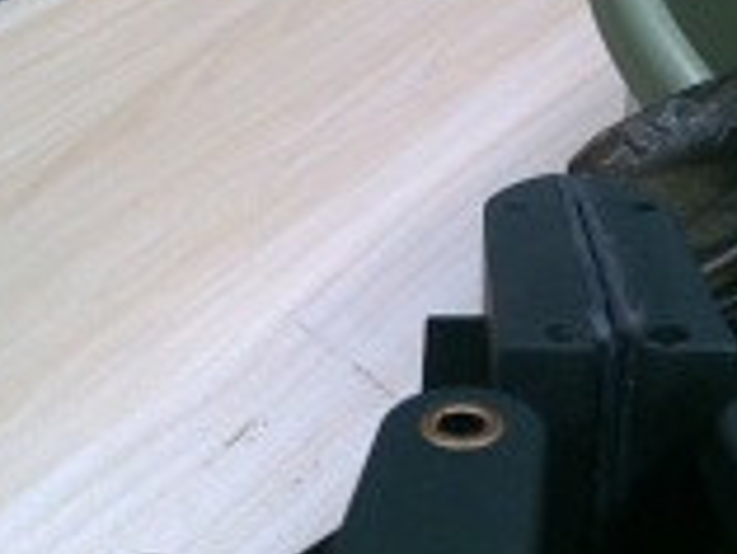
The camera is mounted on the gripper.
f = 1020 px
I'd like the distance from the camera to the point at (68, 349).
Estimated at 0.367 m.

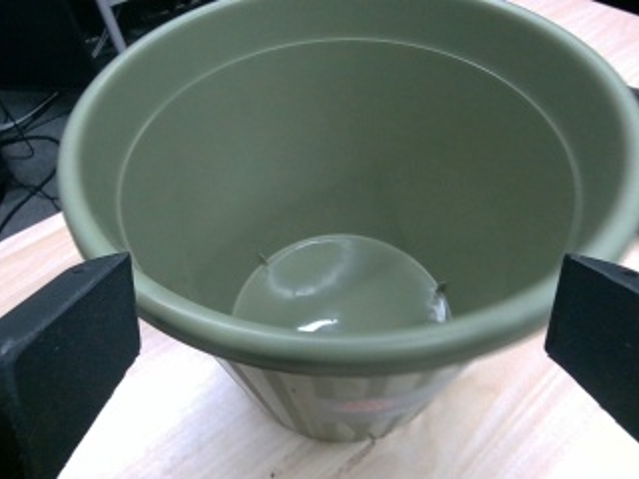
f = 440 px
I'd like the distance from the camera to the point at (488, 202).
Estimated at 0.235 m.

